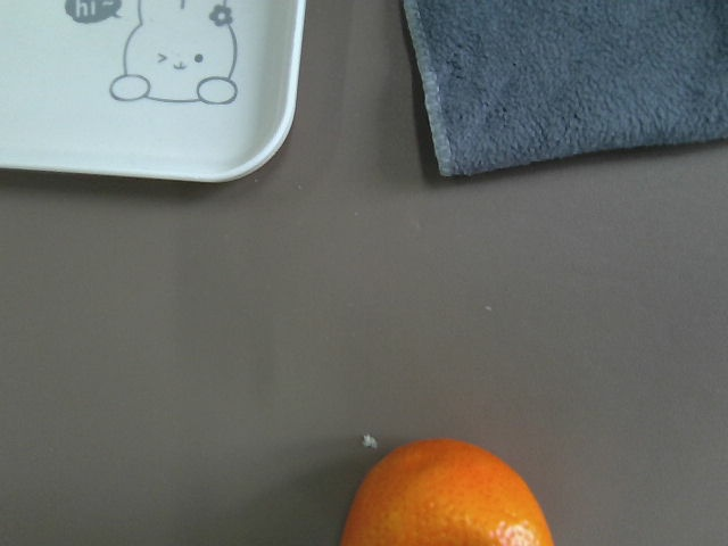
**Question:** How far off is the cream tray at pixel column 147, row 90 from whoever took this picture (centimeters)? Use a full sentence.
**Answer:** The photo places the cream tray at pixel column 147, row 90 at a depth of 23.8 centimetres.

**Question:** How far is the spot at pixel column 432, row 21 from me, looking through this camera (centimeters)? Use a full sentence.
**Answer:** From where the picture was taken, the spot at pixel column 432, row 21 is about 21.4 centimetres away.

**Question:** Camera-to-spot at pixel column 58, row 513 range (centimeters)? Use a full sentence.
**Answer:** The distance from the camera to the spot at pixel column 58, row 513 is 23.2 centimetres.

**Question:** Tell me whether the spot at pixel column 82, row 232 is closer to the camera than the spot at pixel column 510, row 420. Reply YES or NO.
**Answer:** NO

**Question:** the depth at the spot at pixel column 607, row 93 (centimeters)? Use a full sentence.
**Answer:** The spot at pixel column 607, row 93 is at a depth of 19.8 centimetres.

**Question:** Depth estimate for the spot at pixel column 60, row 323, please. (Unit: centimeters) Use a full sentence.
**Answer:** From the viewpoint of this photo, the spot at pixel column 60, row 323 is 23.9 centimetres away.

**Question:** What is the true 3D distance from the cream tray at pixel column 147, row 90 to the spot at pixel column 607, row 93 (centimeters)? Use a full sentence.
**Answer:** The segment joining the cream tray at pixel column 147, row 90 and the spot at pixel column 607, row 93 has a length of 19.5 centimetres.

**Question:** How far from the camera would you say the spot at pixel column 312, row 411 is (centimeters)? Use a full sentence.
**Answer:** By my estimate, the spot at pixel column 312, row 411 is 21.8 centimetres from the camera.

